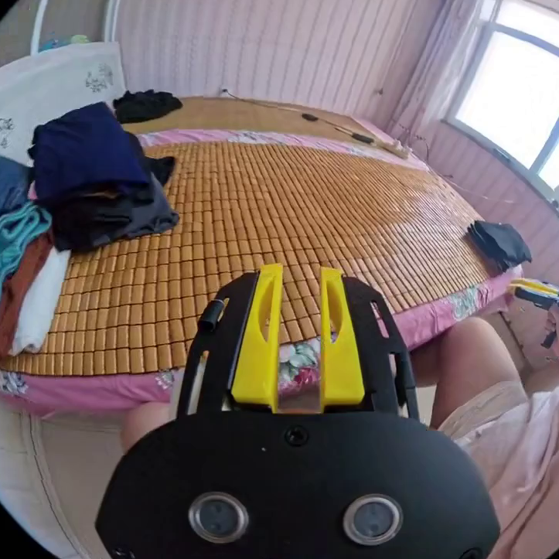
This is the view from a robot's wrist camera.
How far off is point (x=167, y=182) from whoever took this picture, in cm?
56.9 cm
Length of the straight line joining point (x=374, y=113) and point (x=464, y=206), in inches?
64.2 in
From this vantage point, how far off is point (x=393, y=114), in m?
1.831 m
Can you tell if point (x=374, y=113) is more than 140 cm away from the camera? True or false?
true
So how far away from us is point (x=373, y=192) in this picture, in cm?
83.1 cm
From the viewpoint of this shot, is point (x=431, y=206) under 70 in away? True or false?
true
